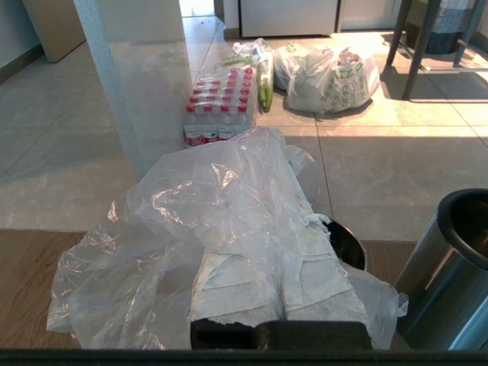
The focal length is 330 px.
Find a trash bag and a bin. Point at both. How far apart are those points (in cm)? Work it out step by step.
Trash bag: pixel (333, 85), depth ≈ 136.3 cm
Bin: pixel (478, 277), depth ≈ 52.0 cm
Gap in the image plane ≈ 56.4 cm
Depth gap = 136.3 − 52.0 = 84.3 cm
Total distance = √(gap in the image plane² + depth gap²) = √(56.4² + 84.3²) = 101.4 cm
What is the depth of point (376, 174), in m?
1.144
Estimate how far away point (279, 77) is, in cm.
160.2
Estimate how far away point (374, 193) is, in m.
1.074
